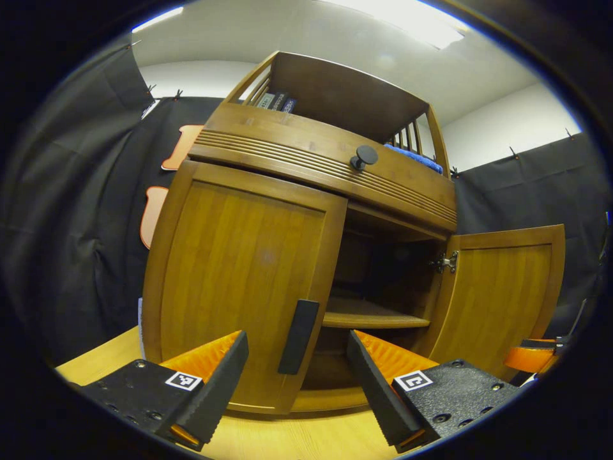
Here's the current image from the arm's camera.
estimated 3D distance, pixel x=403, y=344 to pixel x=156, y=189:
103.0 cm.
estimated 3D distance, pixel x=371, y=89 to pixel x=295, y=354:
86.7 cm.
estimated 3D distance, pixel x=168, y=337 to pixel x=353, y=246:
57.4 cm.
pixel x=353, y=246 z-depth:
64.5 cm.
pixel x=403, y=344 range from camera:
38.4 cm.
depth reading for pixel x=295, y=354:
24.2 cm.
